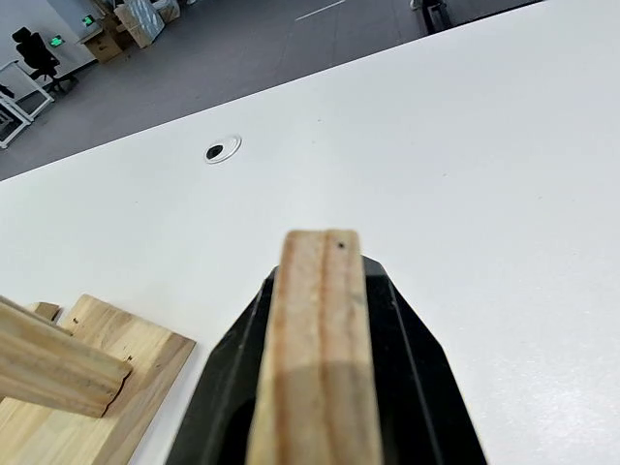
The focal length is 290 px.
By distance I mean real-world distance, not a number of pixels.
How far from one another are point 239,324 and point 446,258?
7.37 inches

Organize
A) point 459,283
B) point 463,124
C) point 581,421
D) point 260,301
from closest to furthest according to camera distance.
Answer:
point 260,301, point 581,421, point 459,283, point 463,124

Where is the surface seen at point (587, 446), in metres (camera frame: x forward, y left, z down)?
(0.143, -0.133, 0.100)

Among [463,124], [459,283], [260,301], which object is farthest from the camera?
[463,124]

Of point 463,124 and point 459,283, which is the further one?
point 463,124

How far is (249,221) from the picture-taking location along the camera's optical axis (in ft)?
1.05

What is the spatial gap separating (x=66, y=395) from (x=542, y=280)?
0.987 ft

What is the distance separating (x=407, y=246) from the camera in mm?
234

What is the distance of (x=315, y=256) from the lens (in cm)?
7.4

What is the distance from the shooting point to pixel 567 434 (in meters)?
0.15

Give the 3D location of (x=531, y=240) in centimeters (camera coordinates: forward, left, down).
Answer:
(20.6, -14.6, -0.4)

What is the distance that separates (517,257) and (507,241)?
0.54 inches

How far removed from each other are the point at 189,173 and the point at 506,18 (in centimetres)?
45.3

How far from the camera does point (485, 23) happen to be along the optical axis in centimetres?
36.5

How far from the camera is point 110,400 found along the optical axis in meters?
0.20

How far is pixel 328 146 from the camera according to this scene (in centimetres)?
34.1

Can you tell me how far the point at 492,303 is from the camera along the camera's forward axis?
19.3 cm

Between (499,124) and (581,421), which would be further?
(499,124)

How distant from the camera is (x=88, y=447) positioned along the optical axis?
189 mm

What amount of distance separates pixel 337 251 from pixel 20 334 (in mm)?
173

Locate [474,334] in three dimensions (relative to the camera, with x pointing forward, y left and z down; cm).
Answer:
(18.7, -9.7, 5.6)

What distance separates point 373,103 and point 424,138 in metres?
0.10

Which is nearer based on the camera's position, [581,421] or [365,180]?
[581,421]
